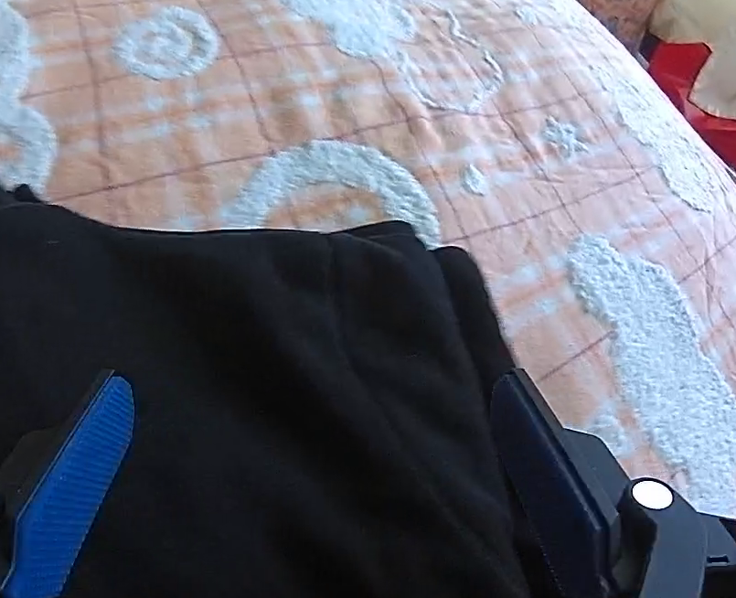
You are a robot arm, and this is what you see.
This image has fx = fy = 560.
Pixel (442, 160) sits 29.1 cm from the camera.
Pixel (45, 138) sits 22.7 cm from the camera.
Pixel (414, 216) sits 26.4 cm from the camera.
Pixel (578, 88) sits 37.2 cm from the camera.
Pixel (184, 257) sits 18.0 cm from the camera.
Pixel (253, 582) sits 14.4 cm from the camera.
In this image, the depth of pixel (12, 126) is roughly 22.4 cm.
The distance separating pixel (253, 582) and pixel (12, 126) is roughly 23.0 cm.
